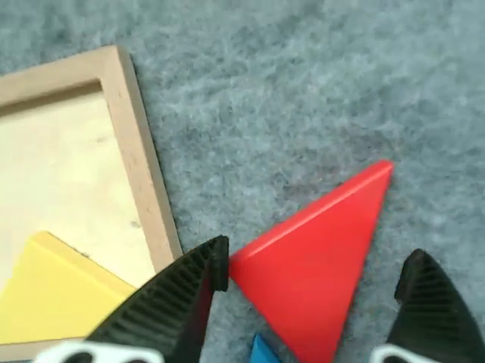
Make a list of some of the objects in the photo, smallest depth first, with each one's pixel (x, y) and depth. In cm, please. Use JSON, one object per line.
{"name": "red triangle block", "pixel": [302, 274], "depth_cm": 11.8}
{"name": "wooden tray", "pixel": [79, 165], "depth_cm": 13.7}
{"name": "yellow block", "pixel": [54, 291], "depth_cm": 14.3}

